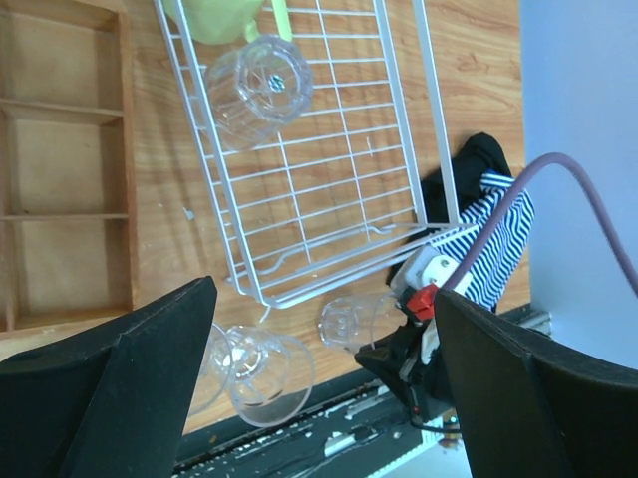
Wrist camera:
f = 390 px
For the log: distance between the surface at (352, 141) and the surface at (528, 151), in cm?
47.1

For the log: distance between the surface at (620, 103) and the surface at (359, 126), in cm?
47.8

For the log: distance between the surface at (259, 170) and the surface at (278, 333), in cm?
18.8

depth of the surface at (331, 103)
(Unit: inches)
19.0

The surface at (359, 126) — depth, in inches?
20.0

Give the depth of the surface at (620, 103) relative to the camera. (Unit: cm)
64.4

